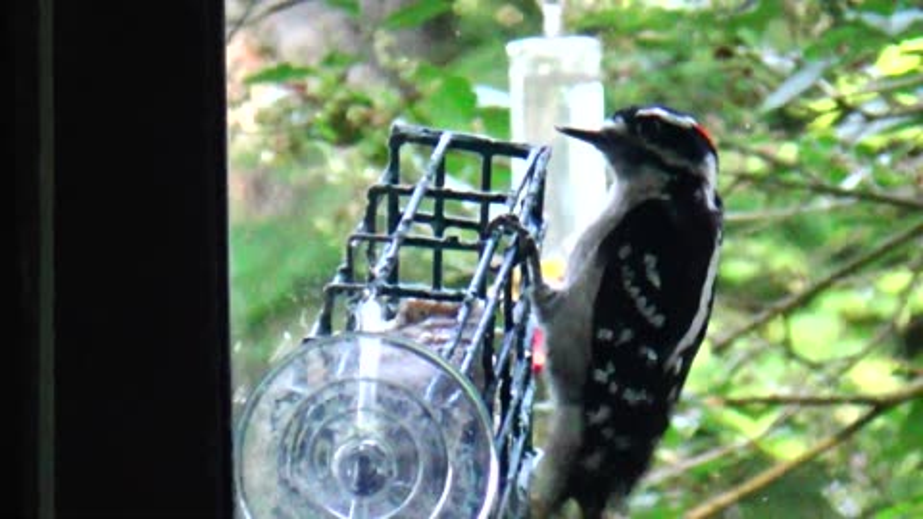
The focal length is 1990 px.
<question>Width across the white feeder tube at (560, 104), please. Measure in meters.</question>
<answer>0.036</answer>
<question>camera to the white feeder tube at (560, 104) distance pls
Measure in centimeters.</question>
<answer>81.0</answer>
